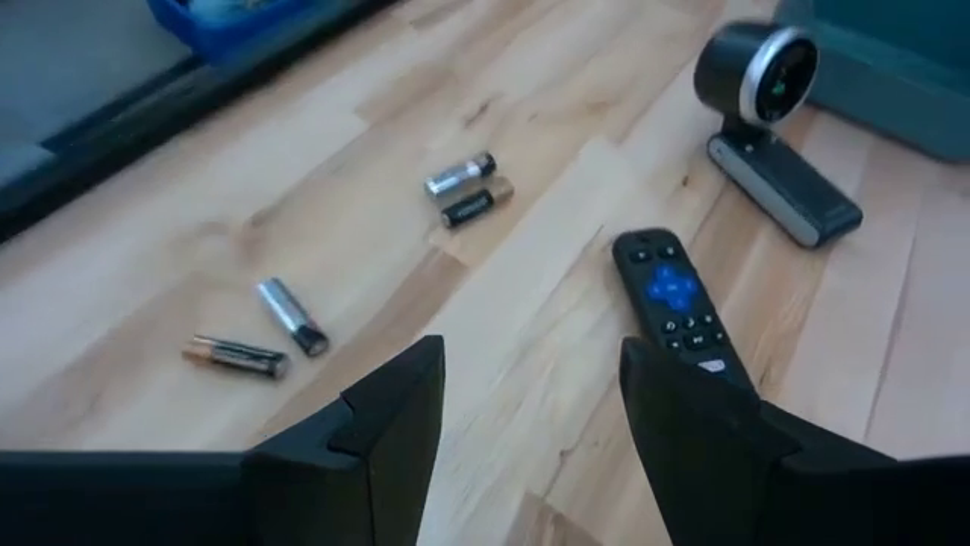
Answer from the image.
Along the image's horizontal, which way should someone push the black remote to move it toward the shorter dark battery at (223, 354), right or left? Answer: left
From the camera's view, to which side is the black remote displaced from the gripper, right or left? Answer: right
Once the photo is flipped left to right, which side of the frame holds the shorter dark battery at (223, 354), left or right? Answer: right
